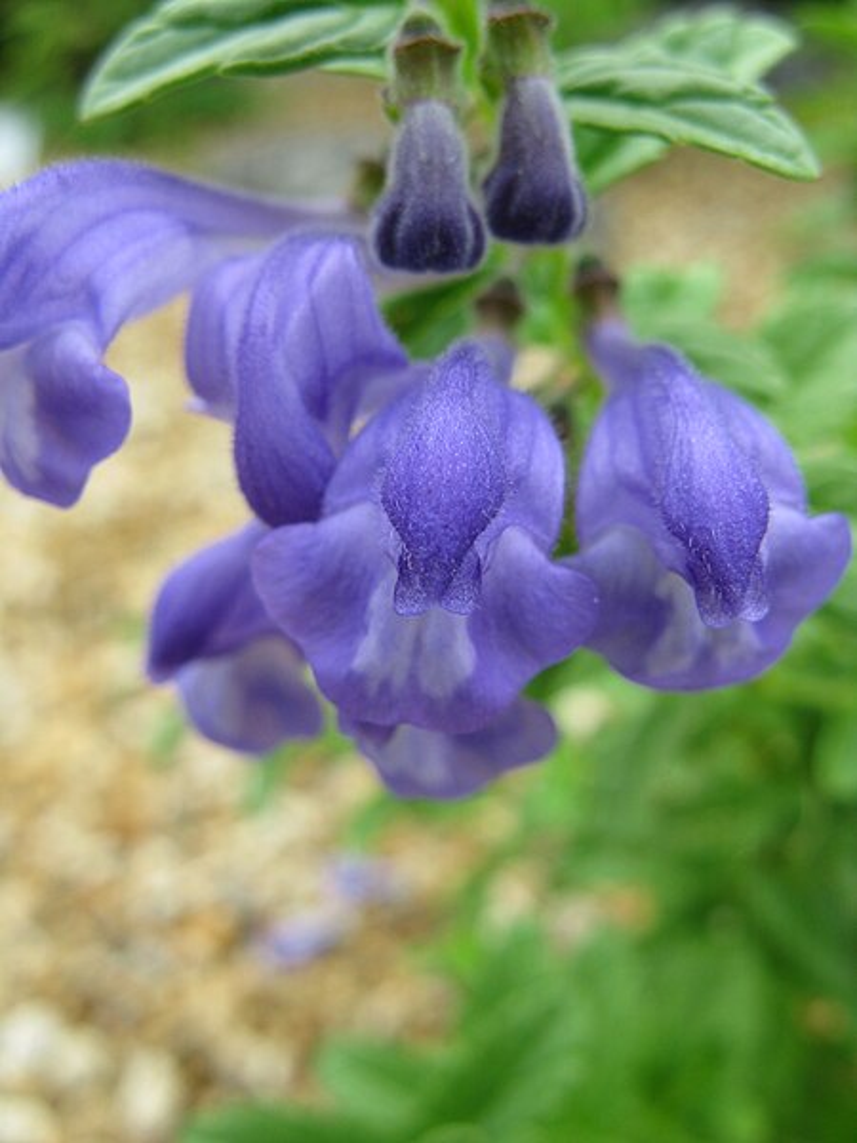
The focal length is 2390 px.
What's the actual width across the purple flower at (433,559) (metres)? For the purple flower at (433,559), the width is 0.018 m.
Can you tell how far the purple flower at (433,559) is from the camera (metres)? The camera is separated from the purple flower at (433,559) by 0.125 m.
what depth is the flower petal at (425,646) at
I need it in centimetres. Seen from the camera, the flower petal at (425,646) lies at a depth of 12.8 cm.
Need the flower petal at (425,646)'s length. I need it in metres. The object referred to as the flower petal at (425,646) is roughly 0.017 m long.
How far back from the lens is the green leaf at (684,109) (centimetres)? From the lens, the green leaf at (684,109) is about 13.7 cm away.
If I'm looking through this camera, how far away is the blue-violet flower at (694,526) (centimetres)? The distance between the lens and the blue-violet flower at (694,526) is 12.9 cm.
